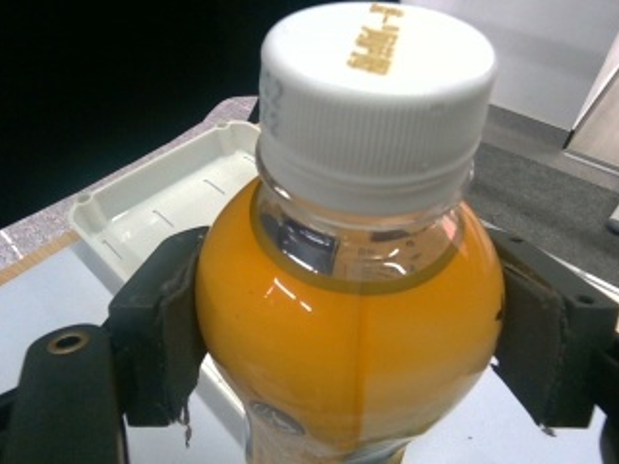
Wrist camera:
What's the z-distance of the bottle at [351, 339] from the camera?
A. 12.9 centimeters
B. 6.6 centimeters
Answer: B
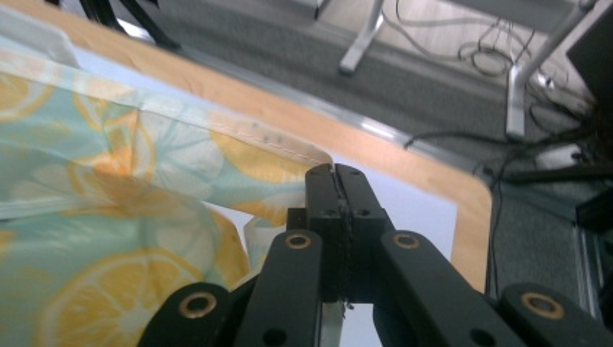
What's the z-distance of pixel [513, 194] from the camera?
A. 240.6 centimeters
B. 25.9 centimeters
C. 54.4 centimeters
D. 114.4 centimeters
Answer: D
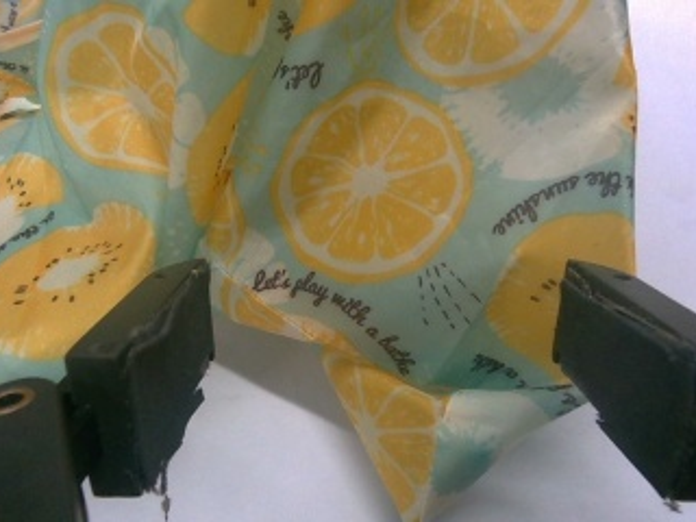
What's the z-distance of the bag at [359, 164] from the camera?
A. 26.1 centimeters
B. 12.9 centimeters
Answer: B
